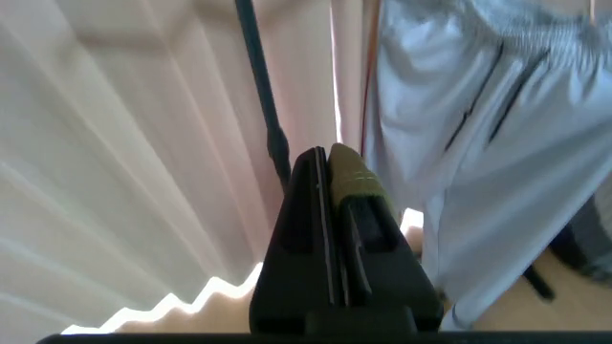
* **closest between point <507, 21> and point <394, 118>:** point <507, 21>
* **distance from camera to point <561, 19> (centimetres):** 35.5
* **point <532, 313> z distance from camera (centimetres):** 103.2
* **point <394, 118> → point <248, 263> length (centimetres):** 77.0
